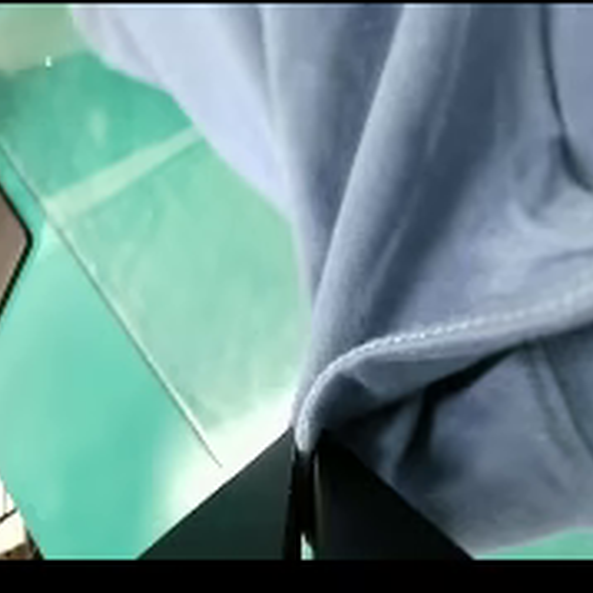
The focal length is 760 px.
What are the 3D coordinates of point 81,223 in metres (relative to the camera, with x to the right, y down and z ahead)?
(-0.117, -0.040, 0.411)

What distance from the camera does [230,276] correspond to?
349mm

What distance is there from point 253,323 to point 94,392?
0.453 feet

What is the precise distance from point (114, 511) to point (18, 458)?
0.101m

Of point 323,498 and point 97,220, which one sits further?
point 97,220

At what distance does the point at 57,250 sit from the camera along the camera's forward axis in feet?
1.408

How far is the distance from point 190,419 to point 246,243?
0.103 meters

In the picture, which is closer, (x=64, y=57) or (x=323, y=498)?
(x=323, y=498)

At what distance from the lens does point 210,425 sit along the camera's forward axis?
0.377 metres

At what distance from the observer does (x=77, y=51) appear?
385mm

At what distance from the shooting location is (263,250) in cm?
33.4

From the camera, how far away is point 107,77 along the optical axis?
0.375 m

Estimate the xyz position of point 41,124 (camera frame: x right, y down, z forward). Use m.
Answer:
(-0.140, -0.095, 0.416)

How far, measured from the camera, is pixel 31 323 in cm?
46.1

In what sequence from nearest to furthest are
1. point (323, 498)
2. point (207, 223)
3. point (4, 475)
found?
1. point (323, 498)
2. point (207, 223)
3. point (4, 475)

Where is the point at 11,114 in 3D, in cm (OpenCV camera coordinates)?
(-16.3, -10.4, 43.1)

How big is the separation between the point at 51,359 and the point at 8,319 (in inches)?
1.85

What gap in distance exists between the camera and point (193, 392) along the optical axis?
380 millimetres

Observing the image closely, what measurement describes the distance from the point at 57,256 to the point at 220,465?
155mm

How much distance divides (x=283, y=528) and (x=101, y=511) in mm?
366

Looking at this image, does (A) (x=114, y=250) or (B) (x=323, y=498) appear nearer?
(B) (x=323, y=498)

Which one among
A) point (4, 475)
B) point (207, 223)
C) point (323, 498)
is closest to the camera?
point (323, 498)

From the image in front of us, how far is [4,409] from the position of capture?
0.501 m
